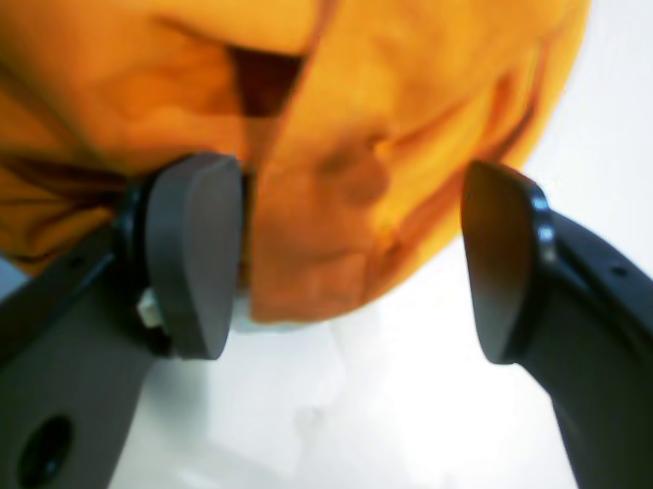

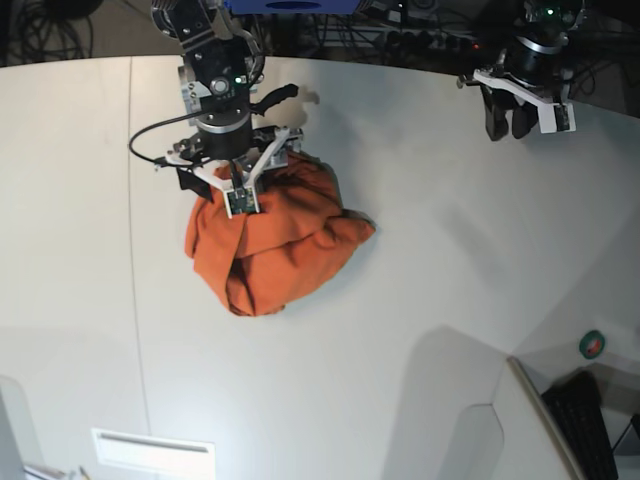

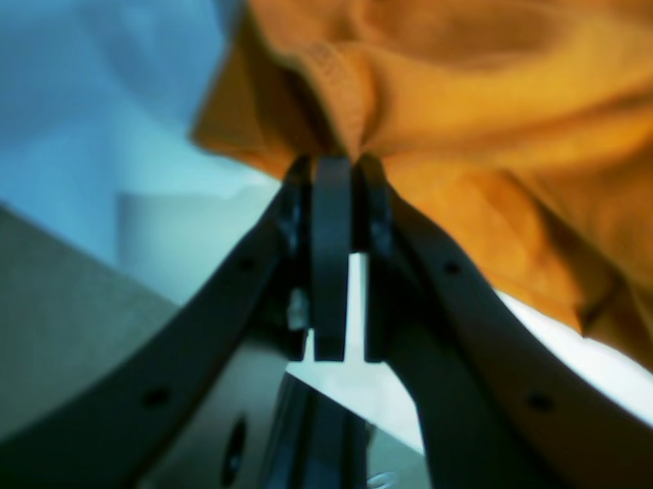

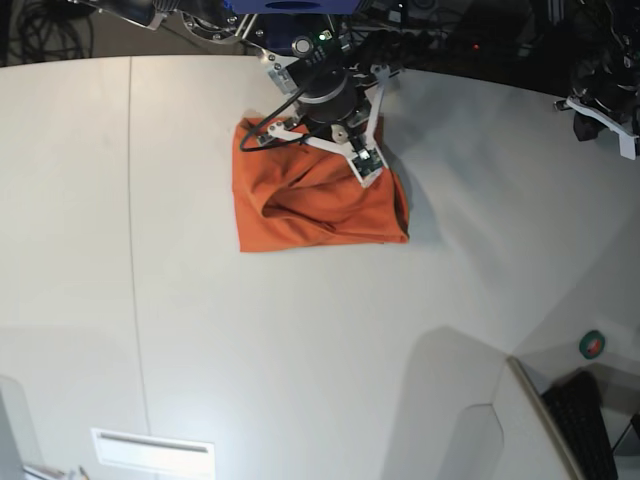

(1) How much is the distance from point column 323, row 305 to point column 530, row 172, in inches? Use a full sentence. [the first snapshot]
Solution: Point column 323, row 305 and point column 530, row 172 sit about 4.0 inches from each other.
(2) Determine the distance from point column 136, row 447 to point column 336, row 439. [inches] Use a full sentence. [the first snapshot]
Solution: A straight line from point column 136, row 447 to point column 336, row 439 would be 2.7 inches long.
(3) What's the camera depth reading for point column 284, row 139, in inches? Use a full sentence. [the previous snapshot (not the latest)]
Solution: The distance from the camera to point column 284, row 139 is 6.6 inches.
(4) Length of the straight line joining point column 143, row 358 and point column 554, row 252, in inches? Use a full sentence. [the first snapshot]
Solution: The direct distance between point column 143, row 358 and point column 554, row 252 works out to 3.1 inches.
